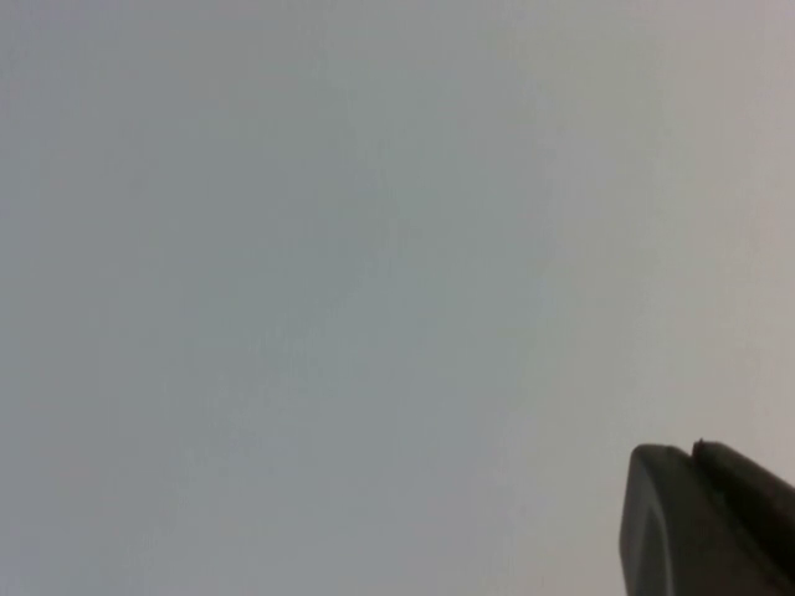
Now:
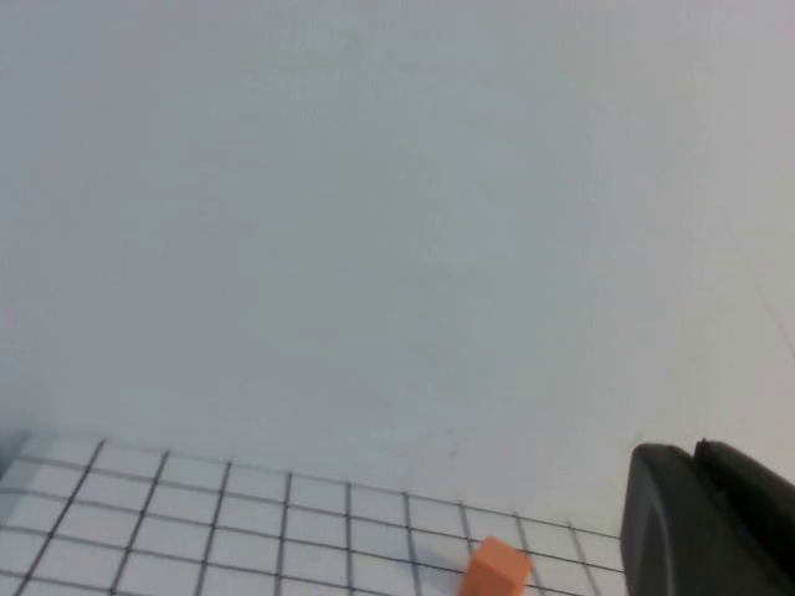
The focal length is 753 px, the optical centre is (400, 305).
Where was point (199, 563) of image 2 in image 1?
out of view
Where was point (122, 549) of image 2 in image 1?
out of view
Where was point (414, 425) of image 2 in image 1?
out of view
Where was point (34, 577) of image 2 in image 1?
out of view
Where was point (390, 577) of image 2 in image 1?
out of view
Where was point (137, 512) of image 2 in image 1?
out of view
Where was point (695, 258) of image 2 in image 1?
hidden
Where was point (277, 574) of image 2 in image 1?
out of view
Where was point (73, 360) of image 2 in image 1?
out of view
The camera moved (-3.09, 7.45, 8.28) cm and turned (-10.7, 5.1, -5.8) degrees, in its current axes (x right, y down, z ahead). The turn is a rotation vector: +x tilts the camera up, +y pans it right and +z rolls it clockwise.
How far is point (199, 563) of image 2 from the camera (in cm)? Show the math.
In image 1: out of view, so can't triangulate
Estimated depth: about 45.1 cm
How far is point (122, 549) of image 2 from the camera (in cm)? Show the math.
In image 1: out of view, so can't triangulate
Estimated depth: about 44.5 cm
